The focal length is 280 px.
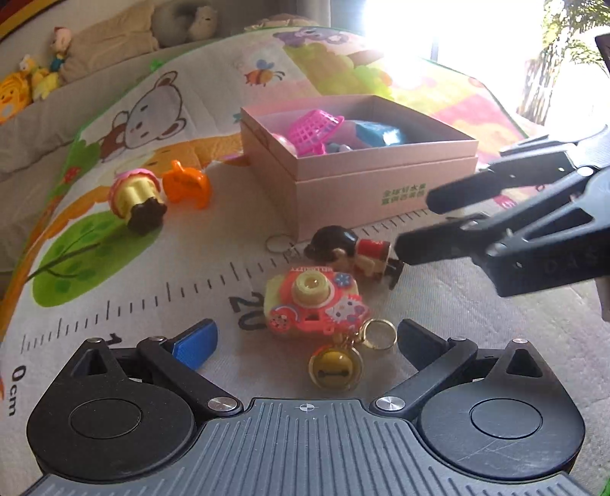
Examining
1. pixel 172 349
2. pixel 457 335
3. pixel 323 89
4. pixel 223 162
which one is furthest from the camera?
pixel 323 89

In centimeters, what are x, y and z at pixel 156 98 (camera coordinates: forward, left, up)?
(54.7, 36.0, 37.0)

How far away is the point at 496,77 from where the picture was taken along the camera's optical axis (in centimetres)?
136.3

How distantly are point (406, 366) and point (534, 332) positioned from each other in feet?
0.349

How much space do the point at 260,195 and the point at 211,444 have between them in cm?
25.3

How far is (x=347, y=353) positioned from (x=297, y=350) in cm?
3.5

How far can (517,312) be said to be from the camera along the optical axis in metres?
0.163

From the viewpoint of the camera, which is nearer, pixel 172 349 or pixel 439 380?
pixel 439 380

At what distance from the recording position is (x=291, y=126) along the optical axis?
1.047 ft

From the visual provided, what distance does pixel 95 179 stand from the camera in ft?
1.174

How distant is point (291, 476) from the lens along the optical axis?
0.039 meters

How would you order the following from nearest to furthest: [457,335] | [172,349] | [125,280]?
[172,349] → [457,335] → [125,280]

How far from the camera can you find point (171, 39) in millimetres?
869

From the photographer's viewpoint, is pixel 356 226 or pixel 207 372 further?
pixel 356 226

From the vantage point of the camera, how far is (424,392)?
0.063 m

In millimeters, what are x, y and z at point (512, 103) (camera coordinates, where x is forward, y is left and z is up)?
(1343, -1385, 994)

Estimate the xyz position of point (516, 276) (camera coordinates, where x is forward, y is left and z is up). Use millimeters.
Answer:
(80, -73, -9)

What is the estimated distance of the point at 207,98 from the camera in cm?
52.8

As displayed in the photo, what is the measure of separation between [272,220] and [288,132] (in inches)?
5.42

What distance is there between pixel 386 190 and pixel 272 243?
0.102 metres

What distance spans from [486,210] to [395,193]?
12.3 centimetres

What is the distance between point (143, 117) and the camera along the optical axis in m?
0.549

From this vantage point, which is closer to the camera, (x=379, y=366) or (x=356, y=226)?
(x=379, y=366)
